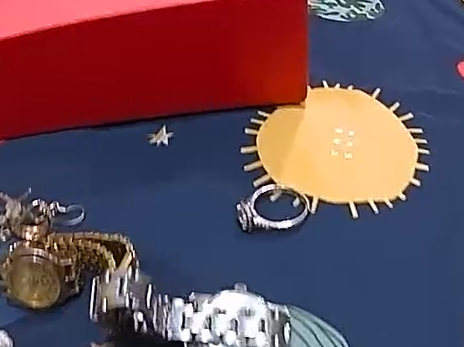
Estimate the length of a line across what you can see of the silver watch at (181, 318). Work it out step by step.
True size ≈ 5.6 cm
Opposite edges: (89, 305), (290, 334)
Size in pixels = √((290 - 89)² + (334 - 305)²) = 203 px
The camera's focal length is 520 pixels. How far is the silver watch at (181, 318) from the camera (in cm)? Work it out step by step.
Distance = focal length · true size / size in pixels = 520 · 5.6 / 203 = 14.3 cm
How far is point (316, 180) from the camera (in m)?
0.18
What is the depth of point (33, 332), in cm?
15.7
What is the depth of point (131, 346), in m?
0.15
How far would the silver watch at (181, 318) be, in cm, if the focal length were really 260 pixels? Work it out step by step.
Distance = focal length · true size / size in pixels = 260 · 5.6 / 203 = 7.2 cm
